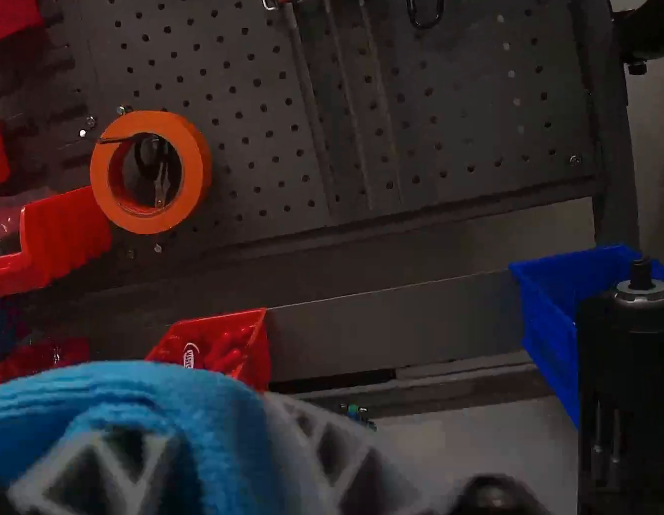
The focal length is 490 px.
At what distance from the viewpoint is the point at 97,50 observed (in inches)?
18.12

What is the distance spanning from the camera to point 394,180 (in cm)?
47.5

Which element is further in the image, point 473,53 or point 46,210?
point 473,53

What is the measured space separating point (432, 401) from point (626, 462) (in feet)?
1.070

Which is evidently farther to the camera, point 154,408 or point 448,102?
point 448,102

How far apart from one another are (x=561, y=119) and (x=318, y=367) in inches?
13.00

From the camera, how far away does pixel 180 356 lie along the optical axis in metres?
0.451

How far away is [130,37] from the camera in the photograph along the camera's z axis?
0.456m

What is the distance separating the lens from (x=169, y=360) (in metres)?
0.432

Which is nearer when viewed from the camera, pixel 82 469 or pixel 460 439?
pixel 82 469

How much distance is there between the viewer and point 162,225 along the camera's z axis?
44.0cm

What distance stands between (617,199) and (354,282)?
0.263m

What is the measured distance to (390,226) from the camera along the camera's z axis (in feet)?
1.609

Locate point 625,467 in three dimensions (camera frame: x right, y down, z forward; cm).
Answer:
(15.3, 10.6, 24.4)

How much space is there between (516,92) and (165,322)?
42.8cm

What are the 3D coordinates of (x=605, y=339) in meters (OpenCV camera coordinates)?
(0.133, 0.039, 0.240)

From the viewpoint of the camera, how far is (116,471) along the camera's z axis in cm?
6.7

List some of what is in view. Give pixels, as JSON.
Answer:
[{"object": "bright-blue shop towel", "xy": [84, 407]}]
